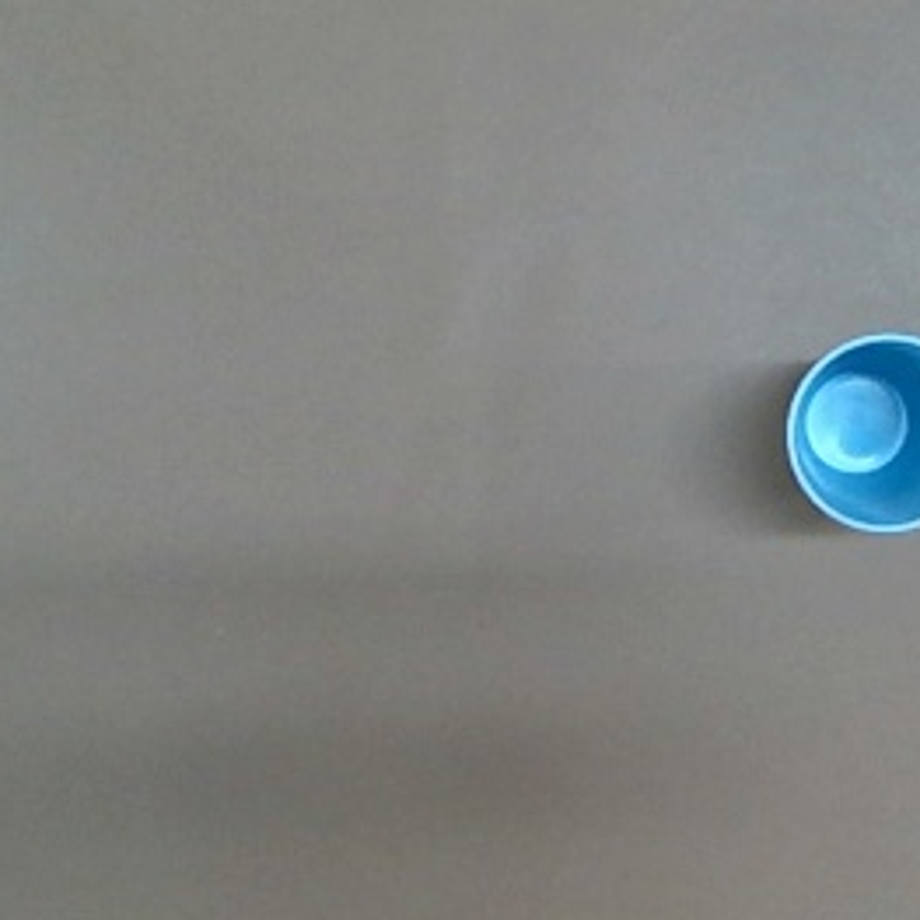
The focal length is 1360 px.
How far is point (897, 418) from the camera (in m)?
0.62
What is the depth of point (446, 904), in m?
0.68
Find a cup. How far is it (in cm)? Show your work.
Pixel: (886, 418)
Edge pixels: (888, 334), (888, 533)
Size in the image = 533 - 334 = 199 px
True size ≈ 8.6 cm
Distance = focal length * true size / size in the image = 1360 * 8.6 / 199 = 58.8 cm
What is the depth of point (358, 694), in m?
0.66
